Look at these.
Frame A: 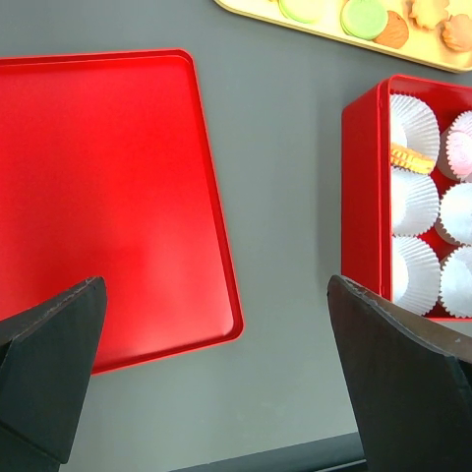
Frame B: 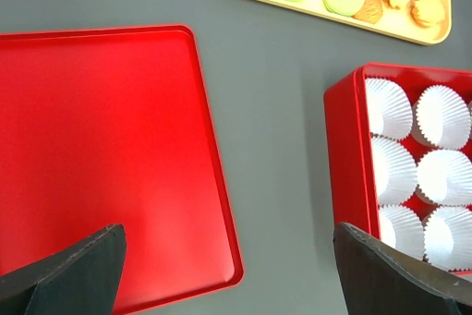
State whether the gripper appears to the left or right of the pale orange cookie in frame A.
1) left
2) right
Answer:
1)
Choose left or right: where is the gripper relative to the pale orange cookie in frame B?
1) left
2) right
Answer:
1)
